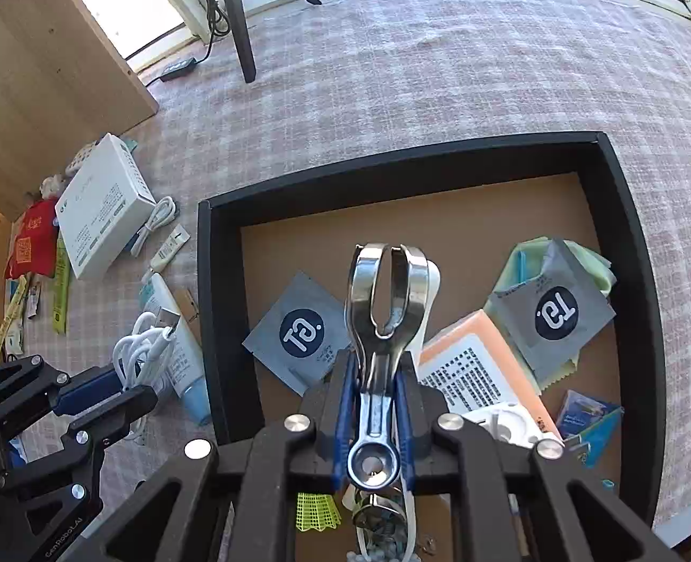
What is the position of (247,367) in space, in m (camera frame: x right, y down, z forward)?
(-0.077, 0.067, 0.241)

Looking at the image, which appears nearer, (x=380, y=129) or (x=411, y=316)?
(x=411, y=316)

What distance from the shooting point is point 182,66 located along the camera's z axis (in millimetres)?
324

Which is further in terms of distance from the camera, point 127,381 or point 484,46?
point 484,46

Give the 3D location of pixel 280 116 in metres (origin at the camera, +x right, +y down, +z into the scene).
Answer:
(-0.066, -0.159, 0.286)

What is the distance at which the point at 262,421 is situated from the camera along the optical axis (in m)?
0.239

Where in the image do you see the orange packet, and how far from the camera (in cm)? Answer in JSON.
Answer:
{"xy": [485, 372], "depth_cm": 16.5}

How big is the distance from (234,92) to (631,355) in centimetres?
44.8

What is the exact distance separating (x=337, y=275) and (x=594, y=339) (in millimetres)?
205

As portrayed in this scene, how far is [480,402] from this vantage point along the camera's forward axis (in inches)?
6.44

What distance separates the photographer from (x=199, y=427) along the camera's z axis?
25.7 centimetres

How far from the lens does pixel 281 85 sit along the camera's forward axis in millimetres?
294

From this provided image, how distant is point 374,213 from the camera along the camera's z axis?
24.6cm

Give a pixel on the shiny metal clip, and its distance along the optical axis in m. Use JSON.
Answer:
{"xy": [379, 372], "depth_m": 0.104}

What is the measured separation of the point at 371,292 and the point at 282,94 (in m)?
0.272

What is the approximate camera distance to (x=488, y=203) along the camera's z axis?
227 mm

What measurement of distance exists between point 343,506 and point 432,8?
506mm

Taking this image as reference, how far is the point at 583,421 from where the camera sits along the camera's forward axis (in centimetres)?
17.7

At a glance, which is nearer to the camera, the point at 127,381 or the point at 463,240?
the point at 127,381
